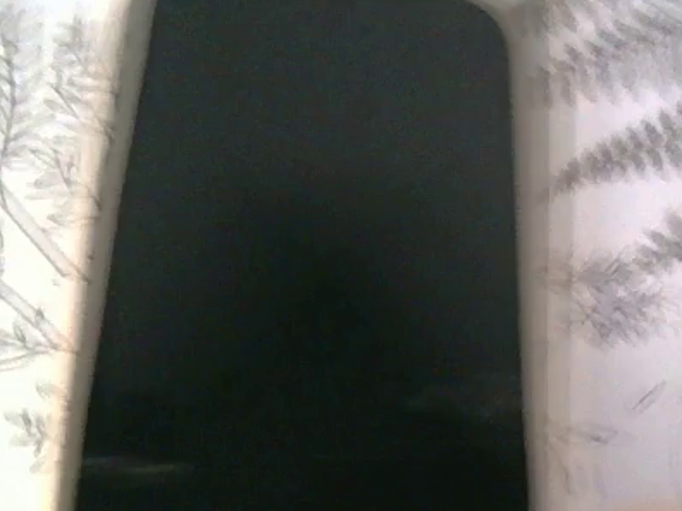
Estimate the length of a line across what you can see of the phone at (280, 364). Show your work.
True size ≈ 6.9 cm
Opposite edges: (95, 364), (522, 364)
Size in pixels = 522 − 95 = 427 px
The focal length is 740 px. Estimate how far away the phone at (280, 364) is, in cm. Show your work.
Depth = focal length × true size / size in pixels = 740 × 6.9 / 427 = 12.0 cm
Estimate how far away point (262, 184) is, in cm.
12.5
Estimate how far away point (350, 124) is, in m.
0.127
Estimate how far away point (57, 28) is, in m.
0.132
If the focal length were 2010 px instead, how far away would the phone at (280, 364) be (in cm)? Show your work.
Depth = focal length × true size / size in pixels = 2010 × 6.9 / 427 = 32.5 cm
